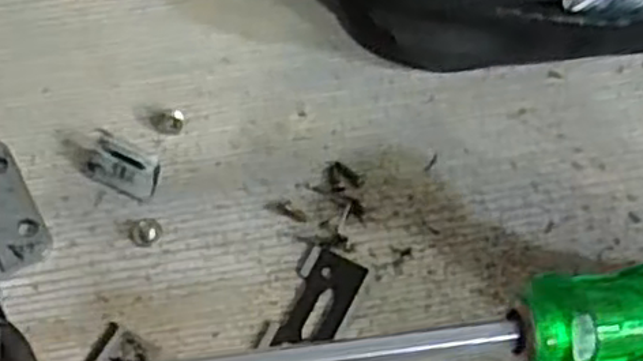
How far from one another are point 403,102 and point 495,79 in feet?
0.110

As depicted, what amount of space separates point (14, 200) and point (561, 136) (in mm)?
178

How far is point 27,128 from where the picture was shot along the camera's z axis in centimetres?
28.1

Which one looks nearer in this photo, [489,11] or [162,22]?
[489,11]

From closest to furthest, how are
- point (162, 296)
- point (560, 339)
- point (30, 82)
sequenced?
point (560, 339) < point (162, 296) < point (30, 82)

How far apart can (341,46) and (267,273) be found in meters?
0.087

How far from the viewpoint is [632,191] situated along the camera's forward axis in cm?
29.1

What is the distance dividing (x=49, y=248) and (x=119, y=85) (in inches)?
2.44

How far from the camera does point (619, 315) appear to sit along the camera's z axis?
183 millimetres

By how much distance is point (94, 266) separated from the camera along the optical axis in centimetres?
26.4

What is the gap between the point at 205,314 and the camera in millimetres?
260

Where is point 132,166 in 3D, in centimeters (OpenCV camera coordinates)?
(-5.9, -0.4, 27.0)

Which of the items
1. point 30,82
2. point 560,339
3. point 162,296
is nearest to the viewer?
point 560,339

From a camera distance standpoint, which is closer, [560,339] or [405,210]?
[560,339]

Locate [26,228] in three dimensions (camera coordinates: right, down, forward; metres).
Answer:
(-0.091, 0.015, 0.264)

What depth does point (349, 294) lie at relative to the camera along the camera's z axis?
0.265 m

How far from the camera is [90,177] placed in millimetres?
276

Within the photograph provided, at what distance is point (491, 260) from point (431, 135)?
0.047m

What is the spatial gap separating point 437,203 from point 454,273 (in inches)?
0.92

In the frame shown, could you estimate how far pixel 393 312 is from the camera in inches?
10.44

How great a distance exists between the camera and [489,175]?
0.944 feet

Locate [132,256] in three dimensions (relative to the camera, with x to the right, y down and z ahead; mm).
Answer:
(-58, 24, 266)

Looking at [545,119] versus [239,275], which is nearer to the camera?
[239,275]
